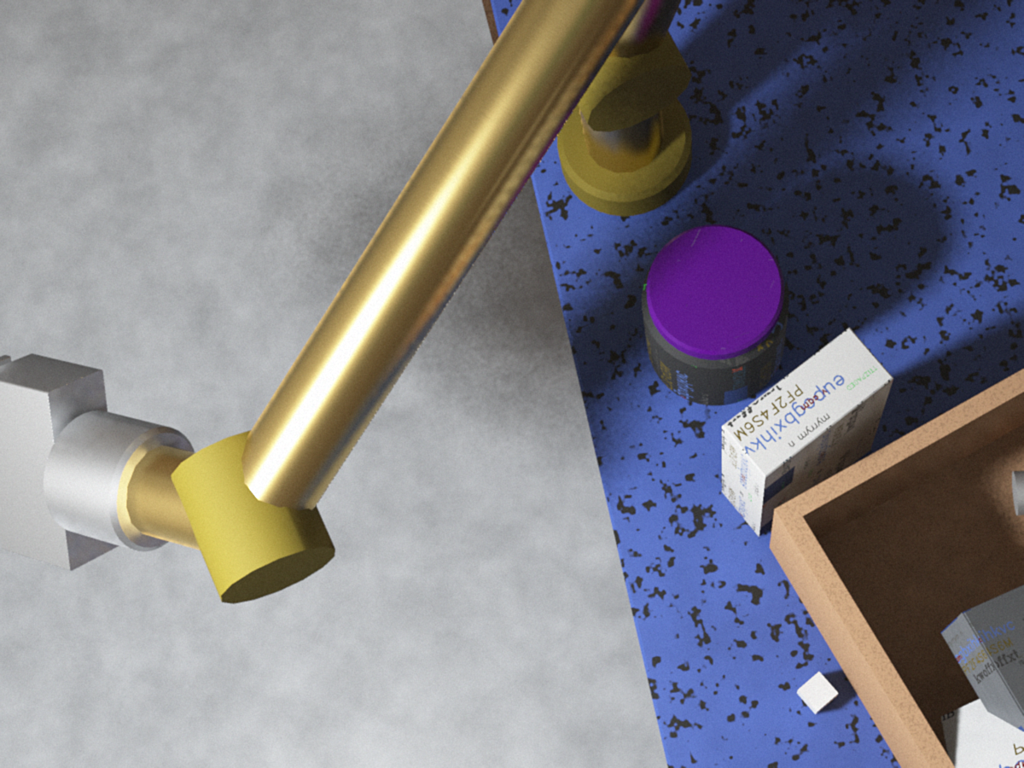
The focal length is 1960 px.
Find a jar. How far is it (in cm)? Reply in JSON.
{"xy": [715, 314], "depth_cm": 115.7}
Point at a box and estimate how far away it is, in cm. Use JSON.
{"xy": [803, 429], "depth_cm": 107.3}
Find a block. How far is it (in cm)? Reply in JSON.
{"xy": [817, 693], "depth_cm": 118.9}
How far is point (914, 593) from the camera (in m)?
1.213
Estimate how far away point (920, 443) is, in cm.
111.8
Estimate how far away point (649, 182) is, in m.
1.267
